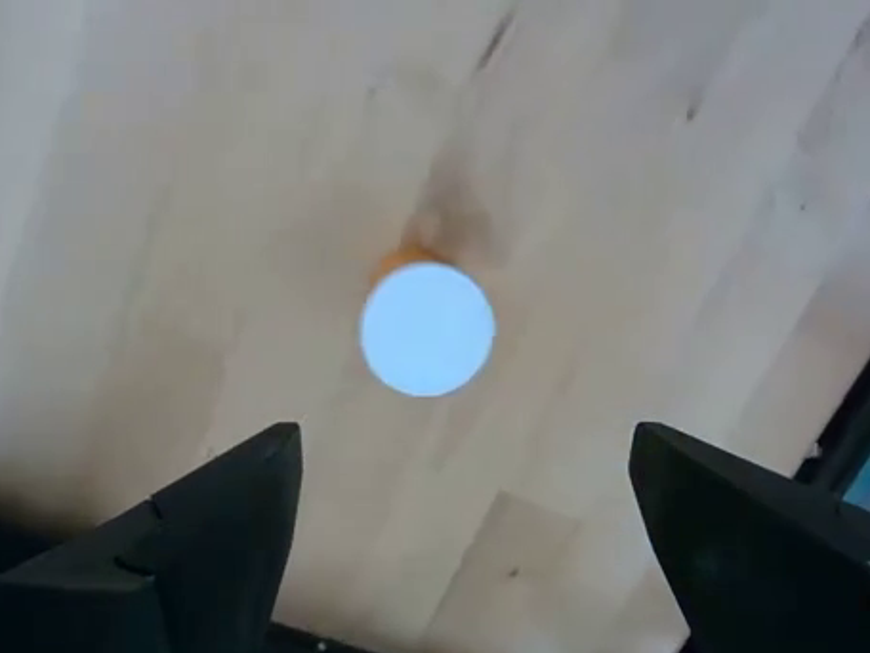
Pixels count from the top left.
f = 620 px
forward end effector travel left to the round white cap	0.10 m
